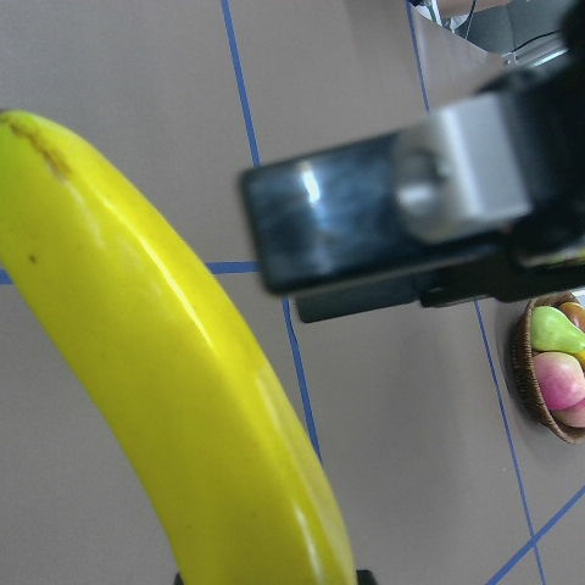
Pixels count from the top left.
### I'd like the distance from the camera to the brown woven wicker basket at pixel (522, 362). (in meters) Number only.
0.85

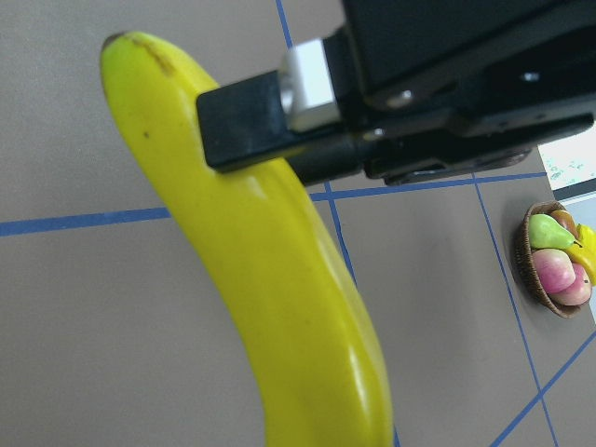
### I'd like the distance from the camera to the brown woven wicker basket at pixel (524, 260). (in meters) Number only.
0.84

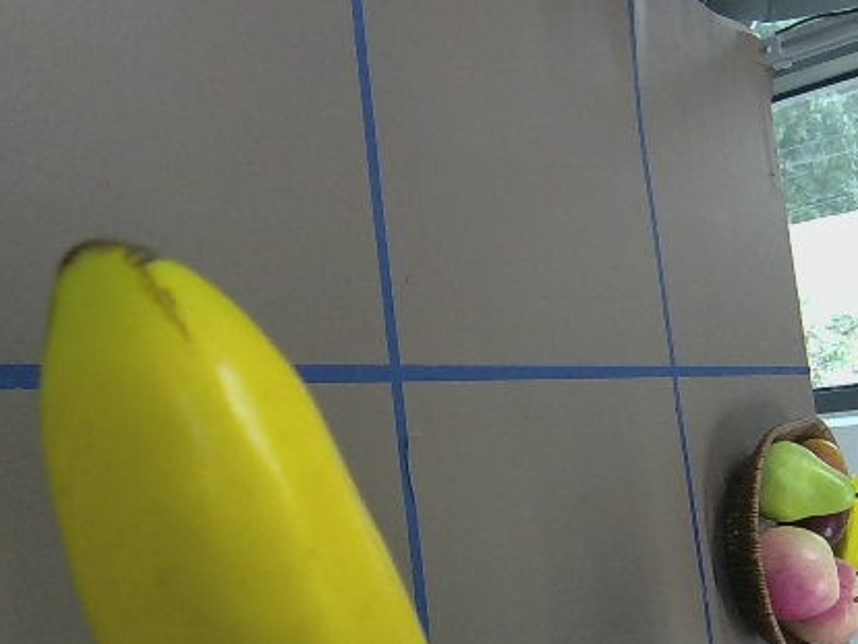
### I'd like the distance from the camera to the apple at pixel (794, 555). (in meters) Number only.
0.92

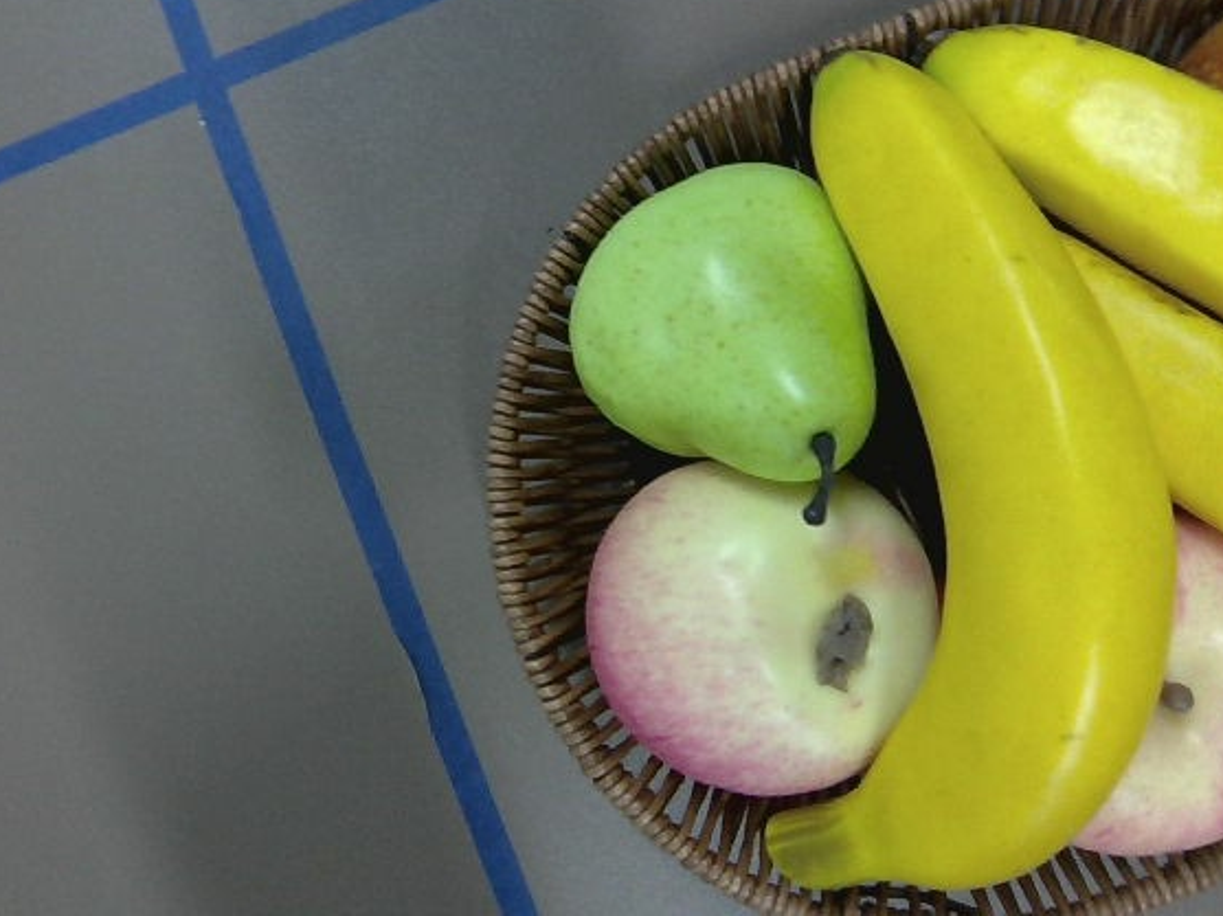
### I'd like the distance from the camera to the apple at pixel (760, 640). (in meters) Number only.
0.22

